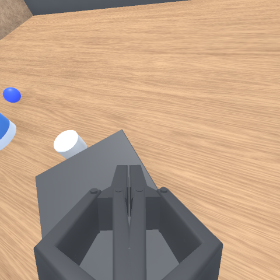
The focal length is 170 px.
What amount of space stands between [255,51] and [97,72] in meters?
0.277

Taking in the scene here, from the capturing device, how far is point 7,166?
258 millimetres

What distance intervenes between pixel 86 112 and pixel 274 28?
34.6cm

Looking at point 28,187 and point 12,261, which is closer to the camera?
point 12,261

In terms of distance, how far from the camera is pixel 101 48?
1.314 ft

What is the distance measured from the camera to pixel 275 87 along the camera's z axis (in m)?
0.236

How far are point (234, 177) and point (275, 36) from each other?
0.861 ft

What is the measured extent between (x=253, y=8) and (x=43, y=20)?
65.6 centimetres

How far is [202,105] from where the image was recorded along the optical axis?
9.64 inches

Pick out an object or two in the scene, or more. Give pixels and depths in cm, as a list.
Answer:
- ball [12, 94]: 33.2 cm
- cylinder [69, 144]: 21.8 cm

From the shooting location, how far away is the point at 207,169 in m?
0.194

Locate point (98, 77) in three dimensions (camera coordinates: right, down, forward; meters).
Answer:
(-0.082, -0.124, 0.339)

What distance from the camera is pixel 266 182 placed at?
0.574ft

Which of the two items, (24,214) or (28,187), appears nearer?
(24,214)

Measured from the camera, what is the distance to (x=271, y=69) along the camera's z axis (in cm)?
25.5

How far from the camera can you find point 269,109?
0.720ft

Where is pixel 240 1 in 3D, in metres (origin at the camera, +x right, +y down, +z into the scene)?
(0.212, -0.294, 0.379)
